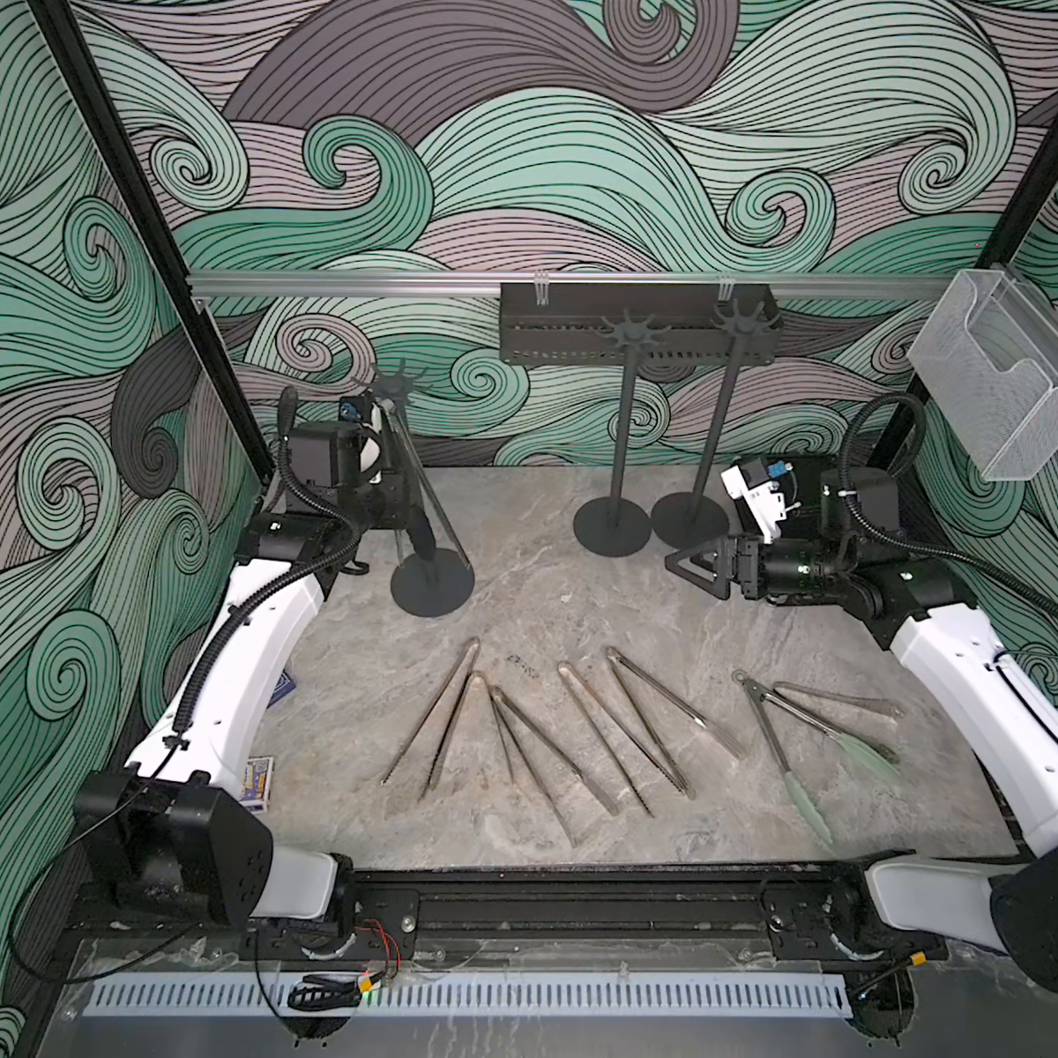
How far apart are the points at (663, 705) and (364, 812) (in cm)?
43.4
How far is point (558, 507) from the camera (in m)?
1.187
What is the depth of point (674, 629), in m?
1.016
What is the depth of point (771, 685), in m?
0.949
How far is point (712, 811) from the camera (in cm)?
83.8
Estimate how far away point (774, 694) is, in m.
0.932
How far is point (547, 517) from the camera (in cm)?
117.0
